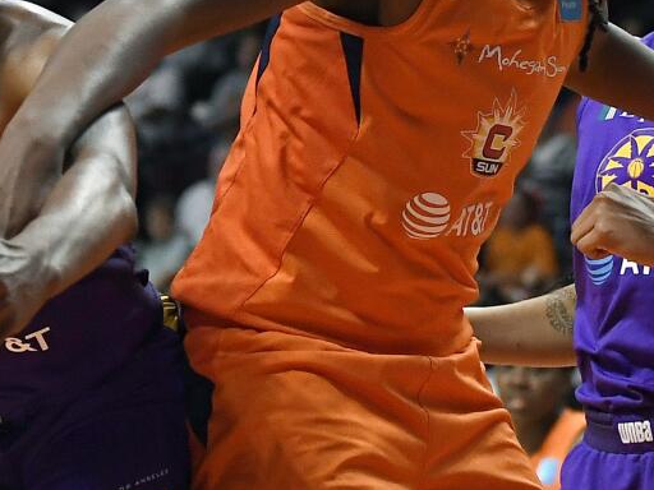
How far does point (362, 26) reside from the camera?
3.04 meters

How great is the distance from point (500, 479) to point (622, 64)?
756 millimetres

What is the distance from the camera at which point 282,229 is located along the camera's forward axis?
3.15 meters

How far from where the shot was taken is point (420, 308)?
3217mm

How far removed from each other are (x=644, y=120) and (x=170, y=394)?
42.6 inches

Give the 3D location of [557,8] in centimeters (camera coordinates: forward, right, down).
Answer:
(324, 37, -38)

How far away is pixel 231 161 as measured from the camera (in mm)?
3311

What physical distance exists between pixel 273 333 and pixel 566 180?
6949 mm

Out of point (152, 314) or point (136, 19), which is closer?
point (136, 19)

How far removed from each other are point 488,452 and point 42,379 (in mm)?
731

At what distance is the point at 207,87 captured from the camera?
12.5 m

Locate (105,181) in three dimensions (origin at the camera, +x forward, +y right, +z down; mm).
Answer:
(2547, -280, -80)

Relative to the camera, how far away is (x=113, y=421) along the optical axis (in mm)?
3111

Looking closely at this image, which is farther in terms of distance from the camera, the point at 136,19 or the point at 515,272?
the point at 515,272

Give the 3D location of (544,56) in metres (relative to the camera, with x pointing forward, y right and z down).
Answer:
(3.23, 0.35, -0.30)

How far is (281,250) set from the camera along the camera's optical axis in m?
3.15

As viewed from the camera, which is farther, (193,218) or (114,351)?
(193,218)

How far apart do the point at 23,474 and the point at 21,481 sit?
0.06ft

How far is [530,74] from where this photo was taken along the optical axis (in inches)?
126

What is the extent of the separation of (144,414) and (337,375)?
1.01 feet

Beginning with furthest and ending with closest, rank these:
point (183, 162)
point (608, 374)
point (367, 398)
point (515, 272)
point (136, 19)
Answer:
point (183, 162) → point (515, 272) → point (608, 374) → point (367, 398) → point (136, 19)

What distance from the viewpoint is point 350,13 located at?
306 cm

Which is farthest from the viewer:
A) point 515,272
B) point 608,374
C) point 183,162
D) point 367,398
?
point 183,162
